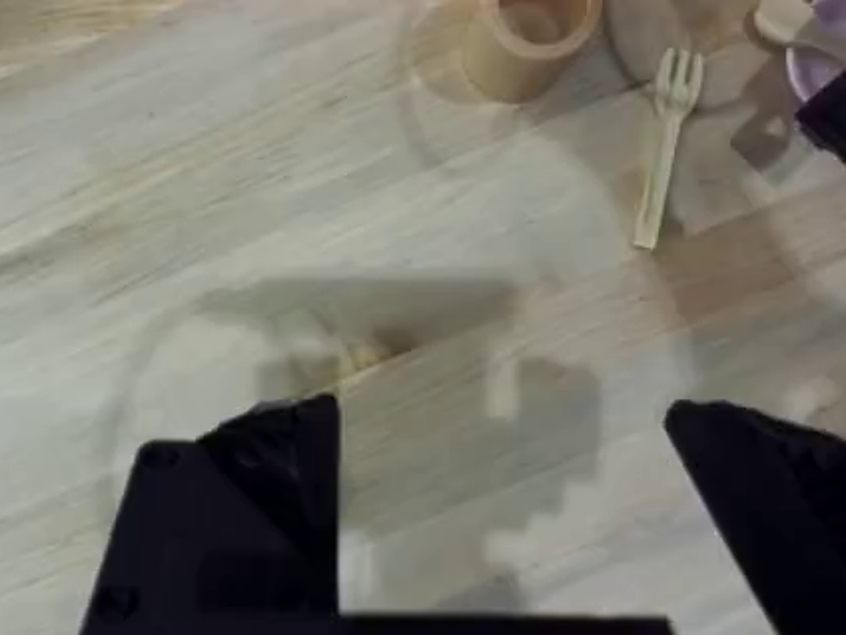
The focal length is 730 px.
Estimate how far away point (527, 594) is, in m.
0.407
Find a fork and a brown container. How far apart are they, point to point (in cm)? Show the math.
Fork: pixel (681, 70), depth ≈ 40.8 cm
Brown container: pixel (513, 78), depth ≈ 37.9 cm
Offset in the image plane ≈ 10.2 cm
Depth offset = 40.8 − 37.9 = 2.9 cm
Total distance = √(offset in the image plane² + depth offset²) = √(10.2² + 2.9²) = 10.6 cm
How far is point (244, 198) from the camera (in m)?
0.405
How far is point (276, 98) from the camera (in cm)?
40.6
